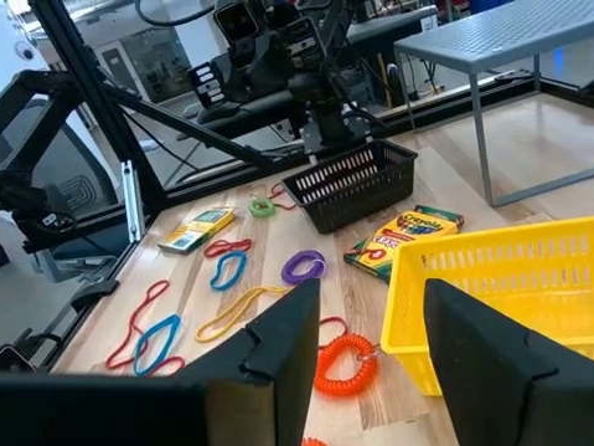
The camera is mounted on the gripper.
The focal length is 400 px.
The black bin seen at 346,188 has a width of 14.4cm.
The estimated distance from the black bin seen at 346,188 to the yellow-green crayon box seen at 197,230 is 26.3cm.
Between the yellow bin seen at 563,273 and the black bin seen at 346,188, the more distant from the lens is the black bin.
